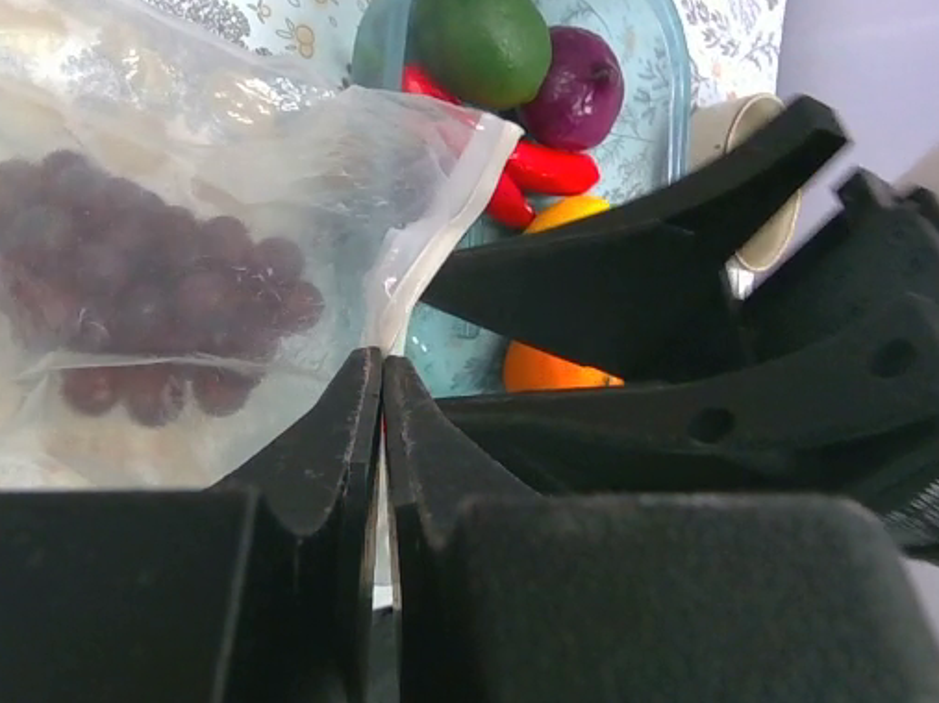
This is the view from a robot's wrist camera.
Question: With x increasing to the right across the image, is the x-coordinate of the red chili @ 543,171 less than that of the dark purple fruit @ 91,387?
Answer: No.

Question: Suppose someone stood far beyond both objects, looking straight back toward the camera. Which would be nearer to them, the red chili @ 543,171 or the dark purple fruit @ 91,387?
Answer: The red chili.

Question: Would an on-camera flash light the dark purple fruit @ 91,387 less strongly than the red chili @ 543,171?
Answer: No.

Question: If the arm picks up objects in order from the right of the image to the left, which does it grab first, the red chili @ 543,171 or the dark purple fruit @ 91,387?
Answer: The red chili.

